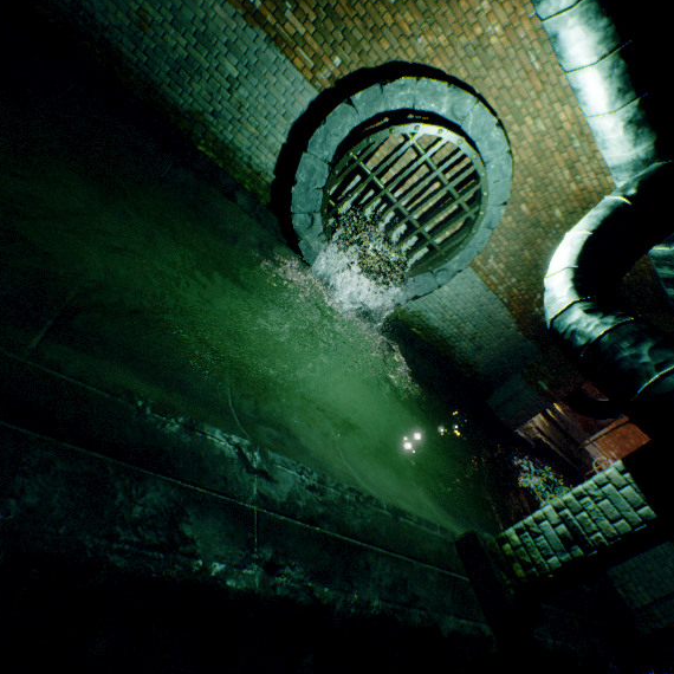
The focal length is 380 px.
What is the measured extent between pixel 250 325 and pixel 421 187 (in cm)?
328

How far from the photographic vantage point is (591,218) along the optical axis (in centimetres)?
359

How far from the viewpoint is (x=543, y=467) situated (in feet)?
56.9

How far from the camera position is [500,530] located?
5.35 meters

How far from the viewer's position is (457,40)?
4579mm

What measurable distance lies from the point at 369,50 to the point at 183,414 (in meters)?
5.06

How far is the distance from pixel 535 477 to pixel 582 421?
41.3 ft

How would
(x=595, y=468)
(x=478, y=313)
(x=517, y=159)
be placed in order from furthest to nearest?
(x=595, y=468), (x=478, y=313), (x=517, y=159)

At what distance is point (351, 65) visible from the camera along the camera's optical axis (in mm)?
4851

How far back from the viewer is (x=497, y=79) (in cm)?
483

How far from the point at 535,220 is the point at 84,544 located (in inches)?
285

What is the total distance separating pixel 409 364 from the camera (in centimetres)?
756

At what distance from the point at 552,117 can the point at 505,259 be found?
258 centimetres

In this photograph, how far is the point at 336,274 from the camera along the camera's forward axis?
6.38 meters

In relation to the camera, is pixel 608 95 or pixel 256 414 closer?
pixel 256 414

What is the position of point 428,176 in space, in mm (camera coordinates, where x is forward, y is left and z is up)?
(5418, -1322, 2323)

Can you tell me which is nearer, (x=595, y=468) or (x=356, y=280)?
(x=356, y=280)

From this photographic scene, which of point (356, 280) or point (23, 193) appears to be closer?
point (23, 193)

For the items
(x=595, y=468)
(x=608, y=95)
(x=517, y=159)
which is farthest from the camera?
(x=595, y=468)

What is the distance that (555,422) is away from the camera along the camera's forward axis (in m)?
19.3

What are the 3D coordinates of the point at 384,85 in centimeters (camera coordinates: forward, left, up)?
(480, -62, 326)

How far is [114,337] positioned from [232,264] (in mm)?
2549

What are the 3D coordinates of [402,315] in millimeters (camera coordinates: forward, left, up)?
(7523, -1298, 444)
